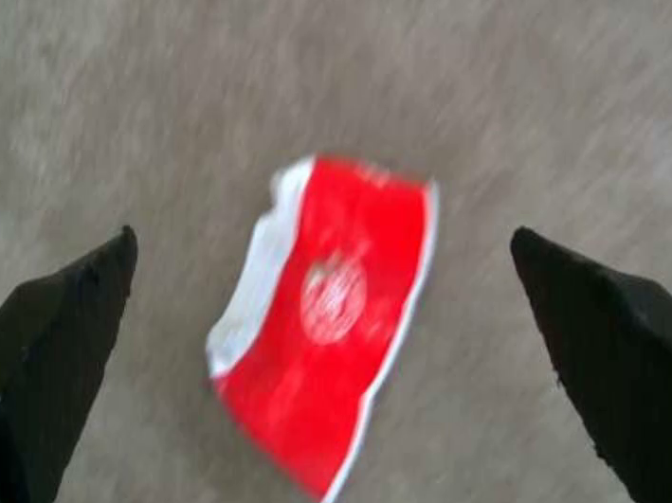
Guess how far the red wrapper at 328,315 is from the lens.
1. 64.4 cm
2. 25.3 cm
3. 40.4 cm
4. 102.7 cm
2
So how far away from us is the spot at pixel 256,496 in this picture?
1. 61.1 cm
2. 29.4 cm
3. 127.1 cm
2
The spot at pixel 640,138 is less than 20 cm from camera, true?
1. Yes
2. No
2
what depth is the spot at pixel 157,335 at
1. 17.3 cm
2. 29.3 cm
2
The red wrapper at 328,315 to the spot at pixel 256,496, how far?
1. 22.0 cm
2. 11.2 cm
2
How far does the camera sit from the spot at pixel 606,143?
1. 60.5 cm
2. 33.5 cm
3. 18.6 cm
2
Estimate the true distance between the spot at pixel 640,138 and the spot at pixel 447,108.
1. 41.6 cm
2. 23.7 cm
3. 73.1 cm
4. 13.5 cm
4
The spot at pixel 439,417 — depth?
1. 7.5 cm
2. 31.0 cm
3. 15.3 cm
2
